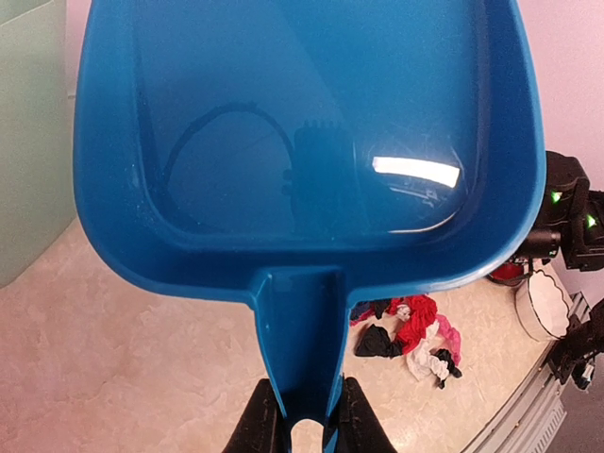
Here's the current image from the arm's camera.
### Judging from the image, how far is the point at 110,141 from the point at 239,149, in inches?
Best guess: 1.4 in.

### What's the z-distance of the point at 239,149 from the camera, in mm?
The camera is 92 mm from the point at 239,149.

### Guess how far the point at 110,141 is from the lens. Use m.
I'd say 0.078 m.

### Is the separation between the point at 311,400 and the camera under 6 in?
Yes

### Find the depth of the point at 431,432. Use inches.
12.9 in from the camera.

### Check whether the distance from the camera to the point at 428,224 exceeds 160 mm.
No

